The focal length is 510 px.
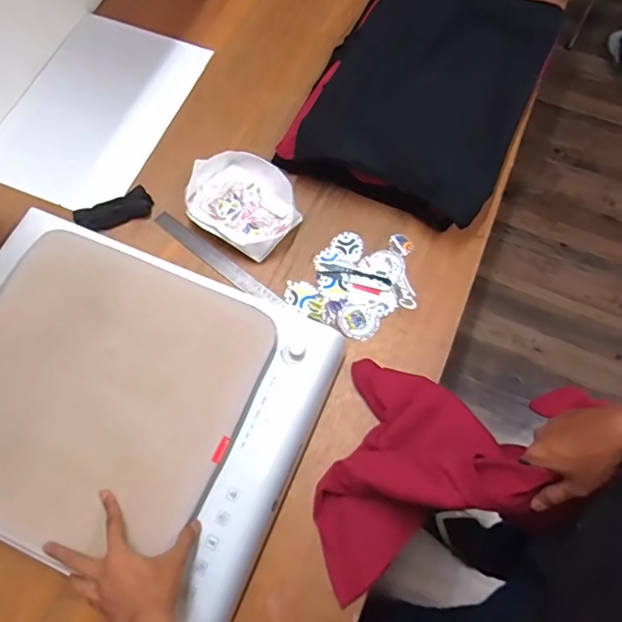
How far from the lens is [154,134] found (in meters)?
1.10

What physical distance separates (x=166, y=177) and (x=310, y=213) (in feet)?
1.04

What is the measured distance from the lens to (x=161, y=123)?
109.4 cm

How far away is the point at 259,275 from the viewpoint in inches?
33.31

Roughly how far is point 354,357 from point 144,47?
2.495 feet

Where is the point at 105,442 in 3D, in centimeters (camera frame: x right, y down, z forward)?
(-26.7, 17.2, 66.8)

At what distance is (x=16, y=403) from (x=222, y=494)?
29.7 centimetres

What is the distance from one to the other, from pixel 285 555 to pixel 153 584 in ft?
0.68

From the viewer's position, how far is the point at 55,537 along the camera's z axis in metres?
0.62

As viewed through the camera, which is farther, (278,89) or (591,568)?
(278,89)

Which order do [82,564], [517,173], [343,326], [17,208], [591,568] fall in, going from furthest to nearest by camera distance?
[517,173] > [17,208] > [343,326] > [82,564] > [591,568]

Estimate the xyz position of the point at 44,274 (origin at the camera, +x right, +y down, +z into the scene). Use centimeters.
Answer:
(-38.2, -5.3, 73.5)

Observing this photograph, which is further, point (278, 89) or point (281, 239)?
point (278, 89)

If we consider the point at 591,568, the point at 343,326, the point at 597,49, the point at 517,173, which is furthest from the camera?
the point at 597,49

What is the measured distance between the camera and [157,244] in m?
0.88

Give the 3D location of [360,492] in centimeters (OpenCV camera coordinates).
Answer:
(6.9, 25.0, 70.7)

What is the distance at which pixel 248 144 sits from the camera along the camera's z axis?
101.0 centimetres

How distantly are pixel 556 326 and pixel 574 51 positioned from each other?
115.7cm

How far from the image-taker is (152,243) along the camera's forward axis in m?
0.88

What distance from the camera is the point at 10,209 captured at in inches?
35.94

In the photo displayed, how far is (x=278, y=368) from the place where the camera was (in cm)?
71.7

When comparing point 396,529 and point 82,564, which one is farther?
point 396,529

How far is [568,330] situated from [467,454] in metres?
1.21
